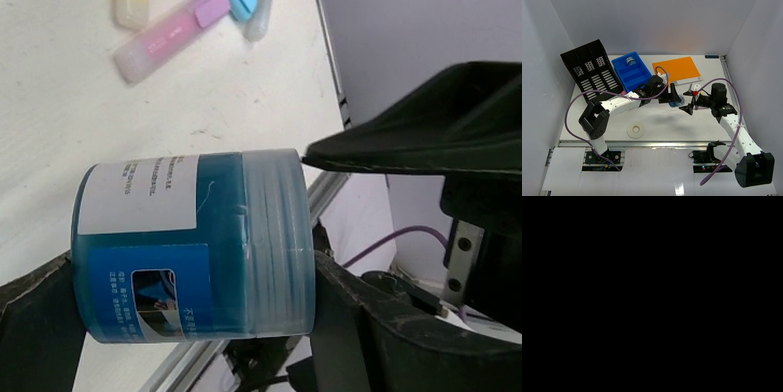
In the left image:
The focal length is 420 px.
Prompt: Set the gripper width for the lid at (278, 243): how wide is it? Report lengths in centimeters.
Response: Approx. 1.9 cm.

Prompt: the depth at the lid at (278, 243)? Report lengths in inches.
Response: Approx. 4.7 in.

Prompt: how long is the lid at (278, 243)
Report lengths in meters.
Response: Approx. 0.057 m.

